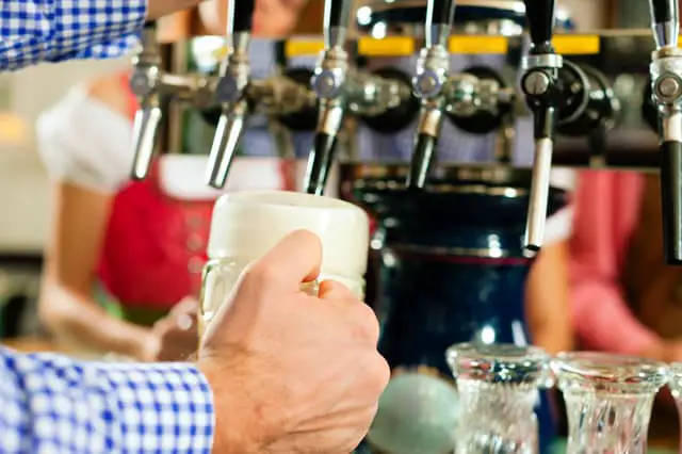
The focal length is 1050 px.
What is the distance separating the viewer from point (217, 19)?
3.78ft

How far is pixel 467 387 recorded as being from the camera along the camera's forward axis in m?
0.72

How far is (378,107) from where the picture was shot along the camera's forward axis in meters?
0.87

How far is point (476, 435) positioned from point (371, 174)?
15.0 inches

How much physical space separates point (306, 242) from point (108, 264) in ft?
4.97

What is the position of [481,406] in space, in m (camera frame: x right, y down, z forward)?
(0.10, 0.12, 0.72)

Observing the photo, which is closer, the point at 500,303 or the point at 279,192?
the point at 279,192

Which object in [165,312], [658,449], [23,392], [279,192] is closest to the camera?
[23,392]

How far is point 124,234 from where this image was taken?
6.72ft

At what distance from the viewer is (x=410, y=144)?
89 cm

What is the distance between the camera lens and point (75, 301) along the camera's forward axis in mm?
1993

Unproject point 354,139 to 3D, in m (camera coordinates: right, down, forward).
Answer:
(0.01, -0.08, 0.91)

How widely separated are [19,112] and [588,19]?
2970mm

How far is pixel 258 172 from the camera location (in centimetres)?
201

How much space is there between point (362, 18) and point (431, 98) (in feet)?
0.79

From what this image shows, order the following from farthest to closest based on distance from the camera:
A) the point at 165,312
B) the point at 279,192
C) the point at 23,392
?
the point at 165,312, the point at 279,192, the point at 23,392

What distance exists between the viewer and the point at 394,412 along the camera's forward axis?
2.66 feet

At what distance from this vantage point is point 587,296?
2.19 meters

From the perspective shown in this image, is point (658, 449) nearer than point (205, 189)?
Yes

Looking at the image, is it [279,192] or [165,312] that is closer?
[279,192]

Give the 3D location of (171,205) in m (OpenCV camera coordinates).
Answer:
(-0.33, -0.04, 2.06)

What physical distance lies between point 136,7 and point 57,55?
76mm

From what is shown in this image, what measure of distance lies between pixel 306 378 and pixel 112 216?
153 centimetres
